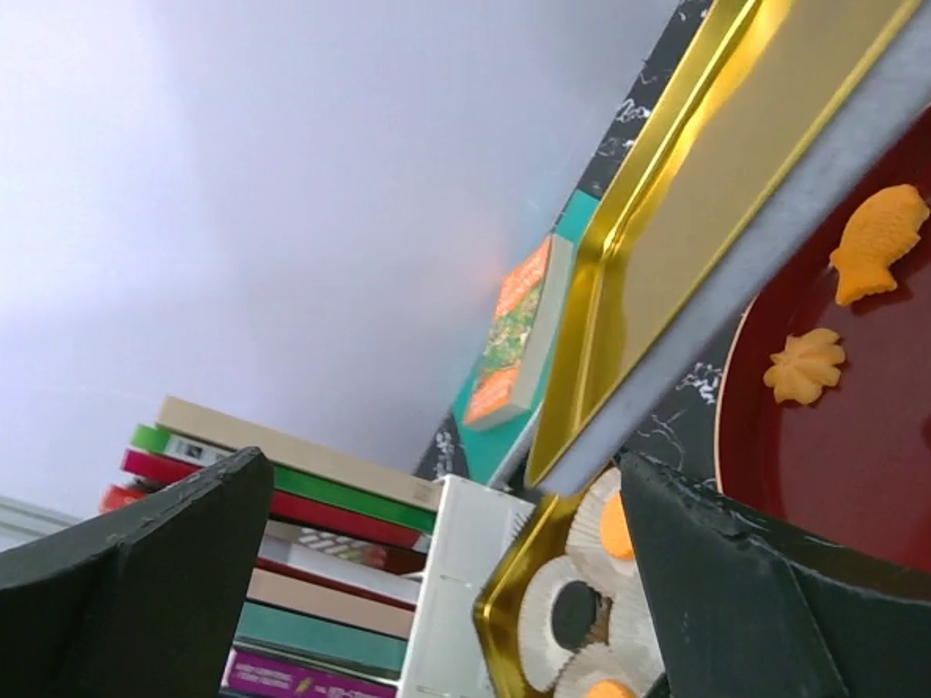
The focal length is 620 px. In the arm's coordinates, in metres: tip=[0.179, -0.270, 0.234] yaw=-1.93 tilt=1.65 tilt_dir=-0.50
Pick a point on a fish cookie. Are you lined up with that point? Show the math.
Fish cookie: pixel (875, 235)
Where the gripper would land if lowered vertically: right of the picture
Offset right in the picture ≈ 0.083 m (measured in the arm's xy plane; from this camera angle, the point appears left of the landing spot)
Offset up in the picture ≈ 0.185 m
Picture right, in the arm's axes = (cos(yaw), sin(yaw)) = (cos(-1.93), sin(-1.93)) = (-0.352, -0.936)
Picture up, in the arm's axes = (-sin(yaw), cos(yaw)) = (0.936, -0.352)
Move = offset right * picture right + offset up * picture up = 0.083 * (-0.352, -0.936) + 0.185 * (0.936, -0.352) = (0.144, -0.143) m
Goal = tip + move = (0.179, -0.270) + (0.144, -0.143) = (0.323, -0.413) m
Distance to move = sqrt(0.144^2 + (-0.143)^2) = 0.203 m
Lined up (within 0.02 m)? 0.203 >= 0.02, so no
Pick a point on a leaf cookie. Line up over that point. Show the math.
Leaf cookie: pixel (807, 365)
Where the gripper would land if lowered vertically: right of the picture
Offset right in the picture ≈ 0.018 m (measured in the arm's xy plane; from this camera angle, the point appears left of the landing spot)
Offset up in the picture ≈ 0.152 m
Picture right, in the arm's axes = (cos(yaw), sin(yaw)) = (cos(-1.93), sin(-1.93)) = (-0.352, -0.936)
Picture up, in the arm's axes = (-sin(yaw), cos(yaw)) = (0.936, -0.352)
Move = offset right * picture right + offset up * picture up = 0.018 * (-0.352, -0.936) + 0.152 * (0.936, -0.352) = (0.136, -0.070) m
Goal = tip + move = (0.179, -0.270) + (0.136, -0.070) = (0.315, -0.340) m
Distance to move = sqrt(0.136^2 + (-0.070)^2) = 0.153 m
Lined up to begin with (within 0.02 m)? 0.153 >= 0.02, so no
